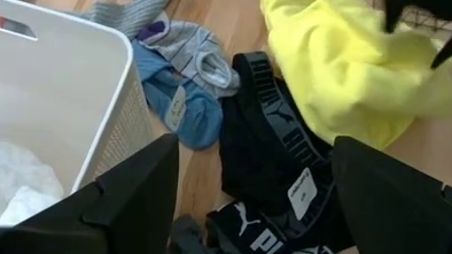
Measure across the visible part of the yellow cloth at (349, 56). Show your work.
True size ≈ 13.2 cm
Opposite edges: (289, 87), (407, 28)
Size in the image = √((407 - 289)² + (87 - 28)²) = 132 px
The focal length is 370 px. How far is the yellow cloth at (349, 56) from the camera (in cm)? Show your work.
Depth = focal length × true size / size in the image = 370 × 13.2 / 132 = 37.0 cm
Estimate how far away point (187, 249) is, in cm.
37.6
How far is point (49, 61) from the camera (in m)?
0.35
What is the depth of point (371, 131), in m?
0.42
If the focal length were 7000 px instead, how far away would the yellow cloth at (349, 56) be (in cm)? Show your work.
Depth = focal length × true size / size in the image = 7000 × 13.2 / 132 = 700.0 cm
